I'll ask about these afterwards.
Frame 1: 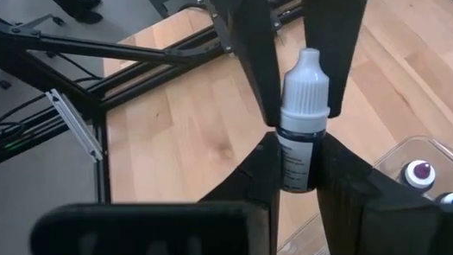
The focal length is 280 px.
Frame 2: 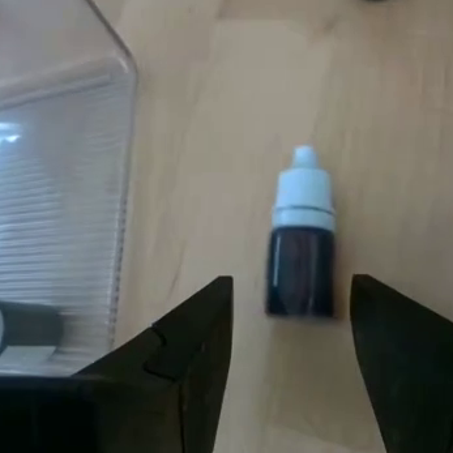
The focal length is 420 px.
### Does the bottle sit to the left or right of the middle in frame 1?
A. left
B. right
B

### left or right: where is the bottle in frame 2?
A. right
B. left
A

